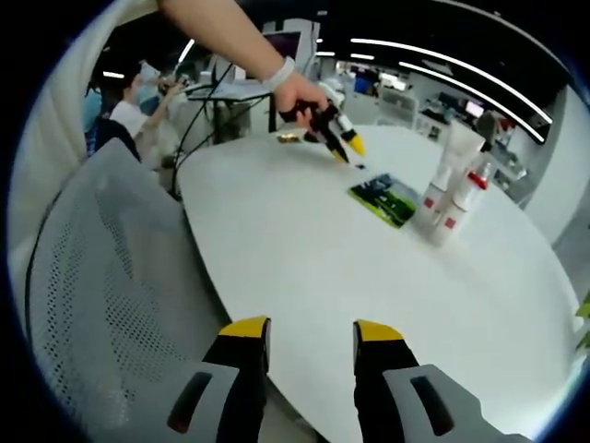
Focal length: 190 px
From where the picture was taken, point column 368, row 168 is about 42.9 cm away.
Point column 409, row 240 sits 27.7 cm from the camera.
As the crow flies, point column 339, row 117 to point column 455, row 340 is 40.7 cm.
